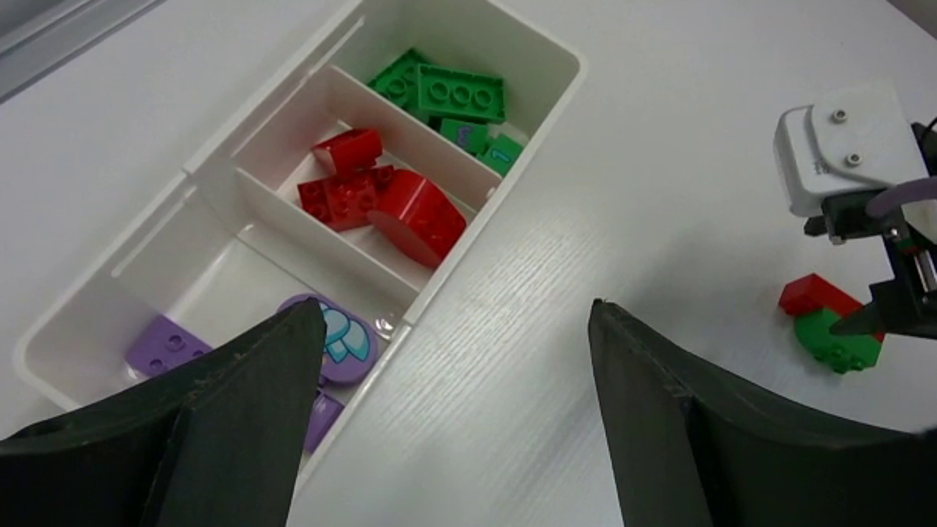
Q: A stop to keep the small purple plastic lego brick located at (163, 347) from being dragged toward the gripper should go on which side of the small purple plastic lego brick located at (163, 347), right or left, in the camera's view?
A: right
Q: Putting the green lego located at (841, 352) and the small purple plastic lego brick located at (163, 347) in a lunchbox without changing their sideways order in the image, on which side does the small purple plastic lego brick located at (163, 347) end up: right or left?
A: left
